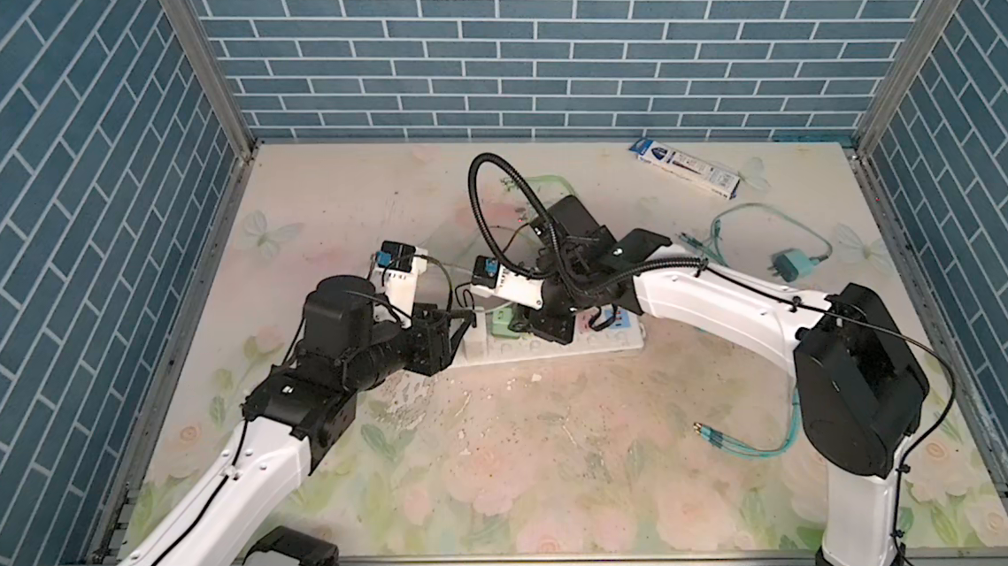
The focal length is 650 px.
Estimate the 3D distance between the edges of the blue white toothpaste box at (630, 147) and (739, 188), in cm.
20.8
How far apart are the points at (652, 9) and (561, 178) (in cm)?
32.8
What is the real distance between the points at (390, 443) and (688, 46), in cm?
78.8
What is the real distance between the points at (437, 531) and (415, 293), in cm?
31.6
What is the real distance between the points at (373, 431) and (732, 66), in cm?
83.7
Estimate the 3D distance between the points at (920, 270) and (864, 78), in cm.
35.2
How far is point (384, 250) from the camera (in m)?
0.724
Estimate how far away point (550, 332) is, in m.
0.795
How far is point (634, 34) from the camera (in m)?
1.091
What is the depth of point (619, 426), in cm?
89.6
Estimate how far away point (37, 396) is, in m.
0.743
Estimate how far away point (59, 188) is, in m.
0.786
